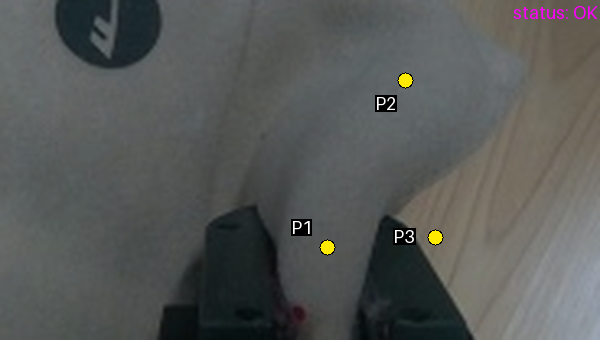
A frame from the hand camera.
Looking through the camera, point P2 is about 116 millimetres away.
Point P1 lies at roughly 98 millimetres from the camera.
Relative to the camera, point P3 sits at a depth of 221 millimetres.
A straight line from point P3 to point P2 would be 113 millimetres long.
